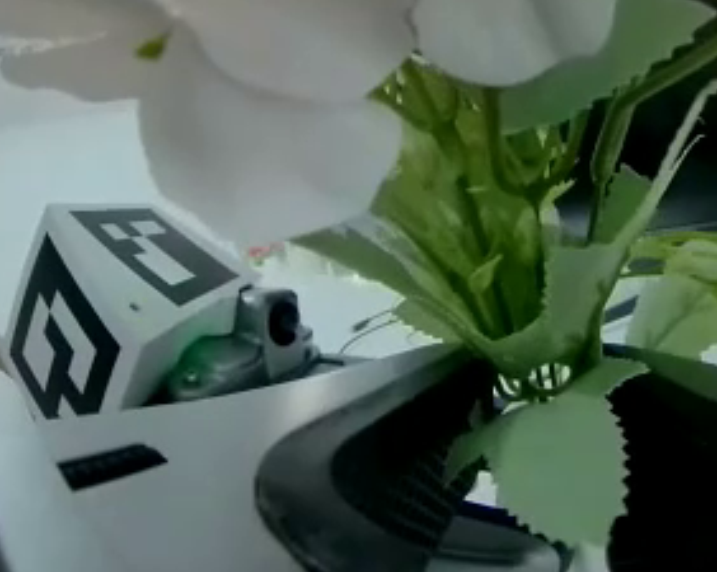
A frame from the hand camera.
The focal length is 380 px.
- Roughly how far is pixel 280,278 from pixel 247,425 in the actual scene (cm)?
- 164.6 centimeters
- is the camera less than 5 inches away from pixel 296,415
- Yes
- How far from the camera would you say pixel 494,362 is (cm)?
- 10.2 centimeters
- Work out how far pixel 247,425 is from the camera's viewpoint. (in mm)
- 81 millimeters
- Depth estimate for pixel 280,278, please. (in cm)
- 170.0 centimeters
